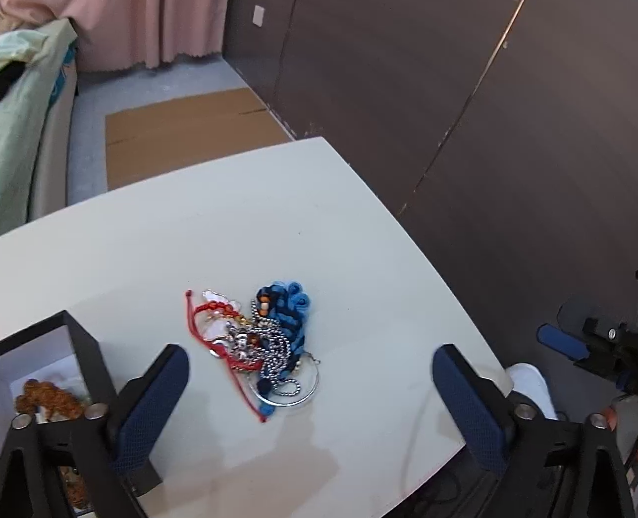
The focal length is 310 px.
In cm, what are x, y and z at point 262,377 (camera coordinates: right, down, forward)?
(-3.8, 8.1, 19.6)

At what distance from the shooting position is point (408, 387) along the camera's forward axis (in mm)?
220

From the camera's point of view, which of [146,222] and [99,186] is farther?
[99,186]

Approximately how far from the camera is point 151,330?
19.8cm

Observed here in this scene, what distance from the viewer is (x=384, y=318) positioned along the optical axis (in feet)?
0.82

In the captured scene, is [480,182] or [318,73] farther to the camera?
[318,73]

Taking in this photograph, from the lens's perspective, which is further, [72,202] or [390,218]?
[72,202]

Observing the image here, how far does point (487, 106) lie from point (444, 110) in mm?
106

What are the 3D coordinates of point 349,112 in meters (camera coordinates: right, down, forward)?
(0.091, -0.419, 0.800)

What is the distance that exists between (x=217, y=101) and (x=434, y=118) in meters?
0.96

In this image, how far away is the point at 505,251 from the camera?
548 mm

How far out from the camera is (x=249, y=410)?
0.19m

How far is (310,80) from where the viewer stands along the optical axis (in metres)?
0.89

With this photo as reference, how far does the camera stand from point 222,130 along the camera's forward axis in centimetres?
102.7

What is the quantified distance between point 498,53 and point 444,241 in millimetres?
444

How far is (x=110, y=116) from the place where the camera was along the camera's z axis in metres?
0.96

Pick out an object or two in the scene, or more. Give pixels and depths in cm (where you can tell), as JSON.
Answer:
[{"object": "black box", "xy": [34, 381]}, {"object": "brown bead bracelet", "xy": [51, 403]}, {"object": "dark wall", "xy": [485, 89], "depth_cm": 45.7}, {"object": "white table", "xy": [356, 262], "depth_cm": 27.5}]

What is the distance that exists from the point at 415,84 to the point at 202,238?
597 millimetres
